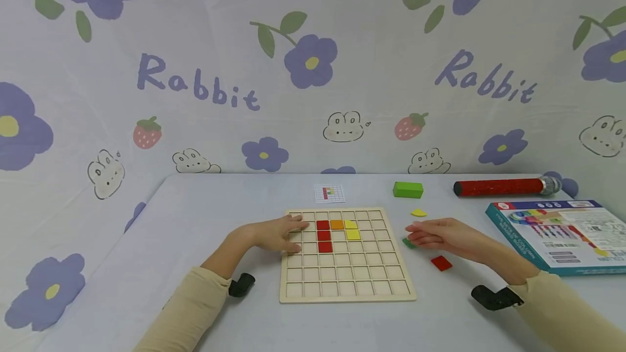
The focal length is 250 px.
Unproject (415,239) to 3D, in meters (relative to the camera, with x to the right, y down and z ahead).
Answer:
(0.206, 0.137, 0.486)

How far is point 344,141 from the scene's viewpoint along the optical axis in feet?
2.052

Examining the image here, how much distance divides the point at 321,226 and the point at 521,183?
482 millimetres

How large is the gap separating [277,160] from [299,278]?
13.29 inches

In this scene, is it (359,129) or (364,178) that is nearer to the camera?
(359,129)

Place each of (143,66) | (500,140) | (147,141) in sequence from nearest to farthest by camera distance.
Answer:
(143,66) → (147,141) → (500,140)

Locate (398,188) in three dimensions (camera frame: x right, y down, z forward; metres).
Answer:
(0.214, 0.034, 0.603)

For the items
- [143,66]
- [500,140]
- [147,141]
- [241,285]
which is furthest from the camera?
[500,140]

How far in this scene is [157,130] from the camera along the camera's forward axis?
0.599m

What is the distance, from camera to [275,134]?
0.617 m

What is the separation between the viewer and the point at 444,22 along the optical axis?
18.45 inches

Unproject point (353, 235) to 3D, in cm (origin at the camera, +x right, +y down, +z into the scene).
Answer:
(9.2, 13.6, 51.1)

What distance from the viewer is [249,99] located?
56.1cm

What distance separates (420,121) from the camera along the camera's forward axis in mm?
598

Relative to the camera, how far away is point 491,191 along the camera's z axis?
0.603 m

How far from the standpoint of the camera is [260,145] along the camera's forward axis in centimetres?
64.0

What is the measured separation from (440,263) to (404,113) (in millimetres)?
357

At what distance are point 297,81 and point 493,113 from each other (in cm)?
47.3

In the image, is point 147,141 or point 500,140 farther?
point 500,140

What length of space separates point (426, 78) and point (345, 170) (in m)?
0.302

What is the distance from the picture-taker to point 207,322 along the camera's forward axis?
0.350m

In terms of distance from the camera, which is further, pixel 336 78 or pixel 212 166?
pixel 212 166

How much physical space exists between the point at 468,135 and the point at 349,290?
0.515 metres
